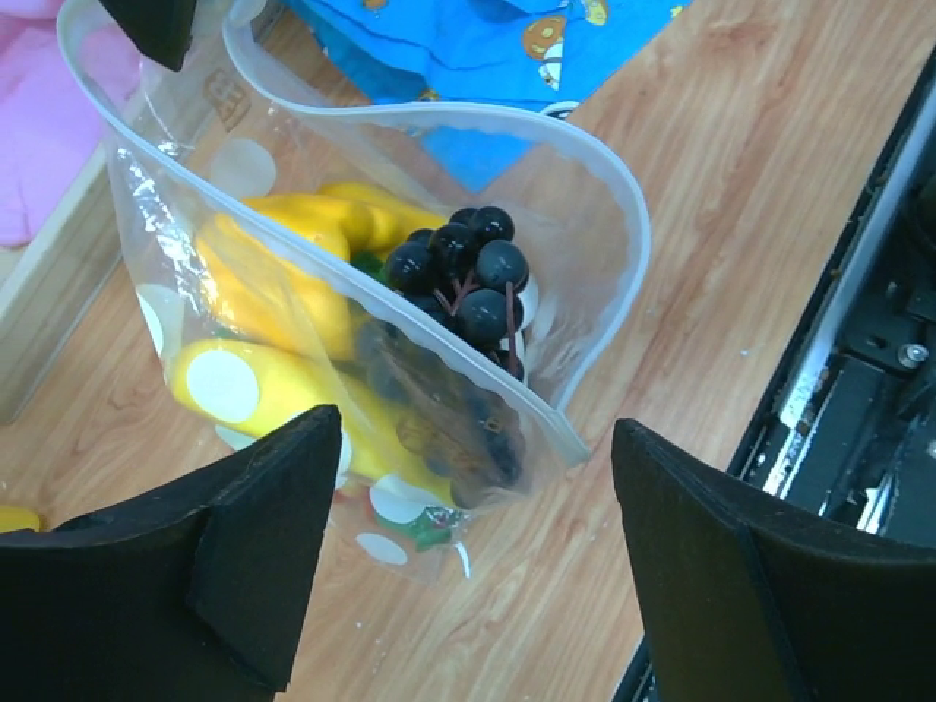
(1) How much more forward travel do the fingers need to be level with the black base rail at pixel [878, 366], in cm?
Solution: I'd say 12.2 cm.
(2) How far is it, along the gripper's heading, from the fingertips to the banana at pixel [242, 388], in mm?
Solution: I'd say 44 mm.
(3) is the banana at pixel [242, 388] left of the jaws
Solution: Yes.
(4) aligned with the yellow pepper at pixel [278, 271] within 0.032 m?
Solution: No.
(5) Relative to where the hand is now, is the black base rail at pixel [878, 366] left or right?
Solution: Easy: right.
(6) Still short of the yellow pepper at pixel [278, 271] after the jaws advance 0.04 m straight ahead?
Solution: Yes.
